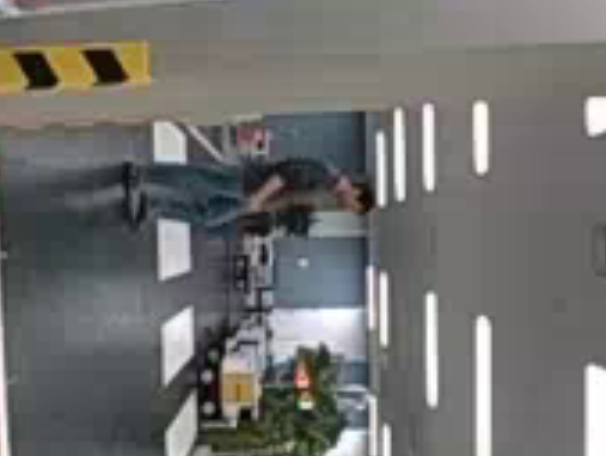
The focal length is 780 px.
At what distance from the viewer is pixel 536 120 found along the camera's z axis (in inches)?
201.85

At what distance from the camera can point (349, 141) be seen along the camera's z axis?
13.304 metres

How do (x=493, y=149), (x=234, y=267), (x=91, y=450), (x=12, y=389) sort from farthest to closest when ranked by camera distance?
(x=234, y=267)
(x=493, y=149)
(x=91, y=450)
(x=12, y=389)

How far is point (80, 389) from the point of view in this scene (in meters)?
4.055

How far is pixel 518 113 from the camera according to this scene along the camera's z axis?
5485mm

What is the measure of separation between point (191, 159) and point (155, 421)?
13.175 ft

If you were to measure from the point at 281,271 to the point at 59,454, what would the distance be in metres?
8.686

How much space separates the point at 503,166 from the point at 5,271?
3946mm

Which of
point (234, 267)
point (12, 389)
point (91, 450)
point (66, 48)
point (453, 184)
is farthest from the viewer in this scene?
point (234, 267)

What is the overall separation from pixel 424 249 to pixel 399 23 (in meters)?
7.381

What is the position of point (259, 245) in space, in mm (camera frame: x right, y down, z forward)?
(-707, 298, 12208)

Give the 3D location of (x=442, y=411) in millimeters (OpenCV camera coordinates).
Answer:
(1420, 1899, 8067)

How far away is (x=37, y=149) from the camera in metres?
3.541

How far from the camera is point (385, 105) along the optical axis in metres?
2.739

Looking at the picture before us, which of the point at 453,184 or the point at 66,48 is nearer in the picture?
the point at 66,48

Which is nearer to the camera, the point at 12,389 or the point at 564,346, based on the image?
the point at 12,389

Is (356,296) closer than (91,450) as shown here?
No

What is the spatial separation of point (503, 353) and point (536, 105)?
73.45 inches

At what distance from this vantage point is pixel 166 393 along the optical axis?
669.8cm

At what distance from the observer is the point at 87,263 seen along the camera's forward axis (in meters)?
4.297

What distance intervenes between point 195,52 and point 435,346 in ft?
22.253

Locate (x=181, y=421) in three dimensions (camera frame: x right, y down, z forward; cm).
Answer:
(-120.2, 189.8, 740.3)

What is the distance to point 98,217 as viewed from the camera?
4.600m
